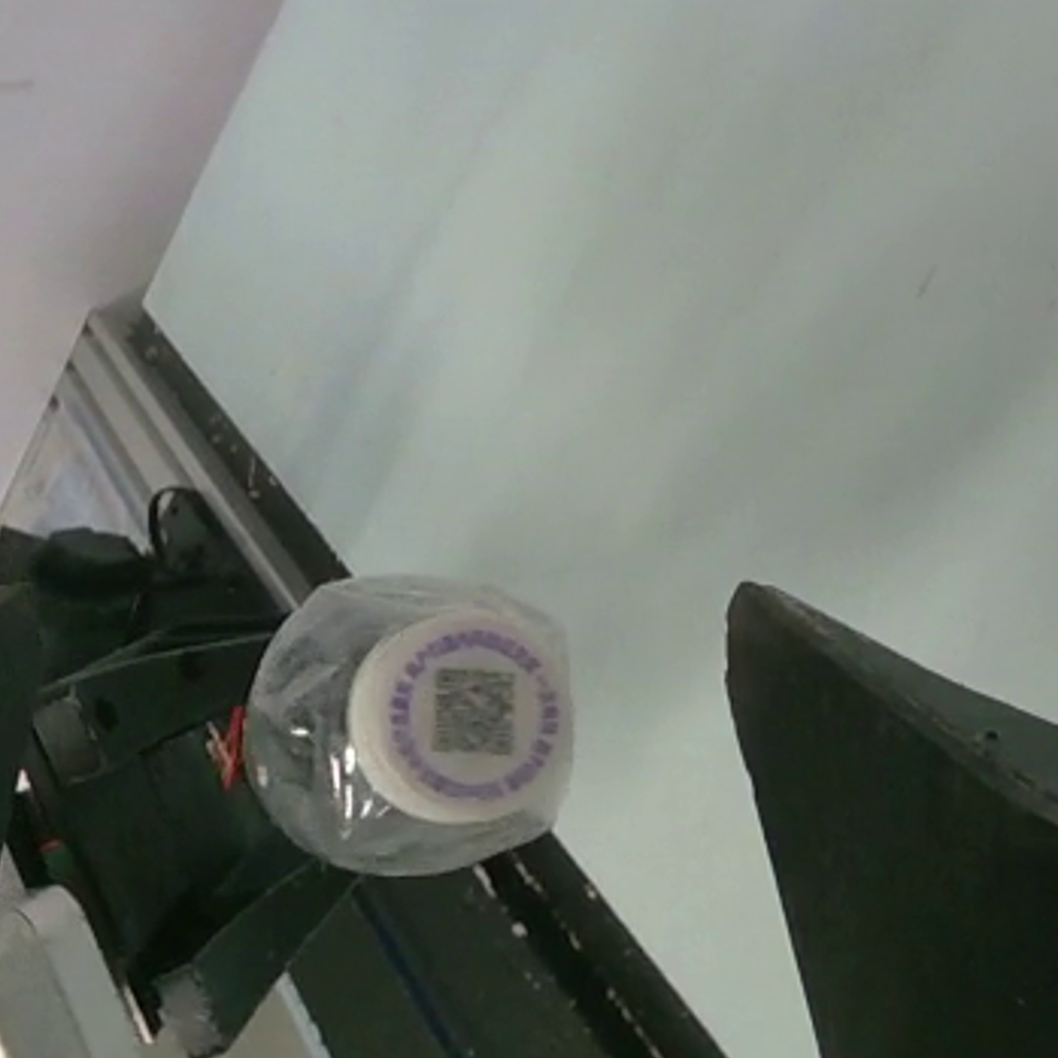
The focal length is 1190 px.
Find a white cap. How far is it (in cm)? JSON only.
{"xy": [459, 704], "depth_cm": 17.0}
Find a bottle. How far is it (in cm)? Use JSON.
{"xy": [407, 744], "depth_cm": 17.0}
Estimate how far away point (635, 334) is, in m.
0.47
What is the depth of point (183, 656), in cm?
29.5
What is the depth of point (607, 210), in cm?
48.9
